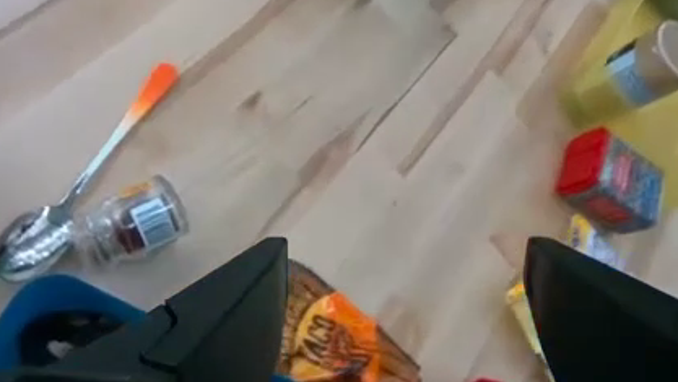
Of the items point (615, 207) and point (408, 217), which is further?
point (615, 207)

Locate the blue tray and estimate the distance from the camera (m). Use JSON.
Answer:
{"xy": [52, 340], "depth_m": 0.272}

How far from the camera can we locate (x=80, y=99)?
1.140 ft

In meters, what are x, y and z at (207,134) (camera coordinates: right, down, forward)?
(-0.092, -0.040, 0.373)

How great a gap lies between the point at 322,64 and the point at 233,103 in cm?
8.3

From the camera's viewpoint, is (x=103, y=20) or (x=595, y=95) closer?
(x=103, y=20)

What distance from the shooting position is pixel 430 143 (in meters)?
0.442

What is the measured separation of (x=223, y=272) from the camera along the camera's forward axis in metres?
0.088

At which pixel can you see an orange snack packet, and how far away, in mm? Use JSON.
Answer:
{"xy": [334, 347], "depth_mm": 352}

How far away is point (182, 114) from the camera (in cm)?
37.1

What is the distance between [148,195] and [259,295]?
0.804 ft

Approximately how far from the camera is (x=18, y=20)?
1.132 ft

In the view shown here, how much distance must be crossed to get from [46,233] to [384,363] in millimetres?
218

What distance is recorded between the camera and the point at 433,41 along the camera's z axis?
0.473 m

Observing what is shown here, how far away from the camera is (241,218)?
1.206 ft

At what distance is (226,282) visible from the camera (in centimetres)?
8.4

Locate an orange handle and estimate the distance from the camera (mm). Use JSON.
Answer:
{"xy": [83, 177], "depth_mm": 336}

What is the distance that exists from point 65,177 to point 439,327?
27.9cm

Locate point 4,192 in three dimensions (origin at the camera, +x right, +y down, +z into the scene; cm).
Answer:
(-19.7, 0.1, 31.8)

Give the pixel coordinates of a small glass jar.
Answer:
(135, 220)

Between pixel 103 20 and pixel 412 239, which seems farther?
pixel 412 239
